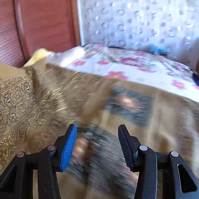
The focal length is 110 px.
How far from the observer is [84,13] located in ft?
5.084

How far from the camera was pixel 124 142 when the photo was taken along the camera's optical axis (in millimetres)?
86

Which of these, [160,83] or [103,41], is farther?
[103,41]

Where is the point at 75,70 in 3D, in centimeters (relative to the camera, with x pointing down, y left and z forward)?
(-8.4, 6.8, 30.4)

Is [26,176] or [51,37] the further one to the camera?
[51,37]

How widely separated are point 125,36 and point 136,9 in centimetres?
53.8

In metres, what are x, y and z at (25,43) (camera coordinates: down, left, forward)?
(-0.457, 0.595, 0.647)

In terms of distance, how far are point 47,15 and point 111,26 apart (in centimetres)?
121.4

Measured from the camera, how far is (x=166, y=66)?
0.905m

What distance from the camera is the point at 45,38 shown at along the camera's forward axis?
2.669 feet

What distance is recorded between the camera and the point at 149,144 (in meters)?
0.147

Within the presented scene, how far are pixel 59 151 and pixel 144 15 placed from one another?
1.943 meters

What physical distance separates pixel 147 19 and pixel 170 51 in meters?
0.649

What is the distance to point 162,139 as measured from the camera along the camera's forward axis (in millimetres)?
148

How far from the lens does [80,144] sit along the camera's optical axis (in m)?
0.144

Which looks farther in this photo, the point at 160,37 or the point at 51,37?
the point at 160,37

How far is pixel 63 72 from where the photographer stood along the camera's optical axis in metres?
0.292
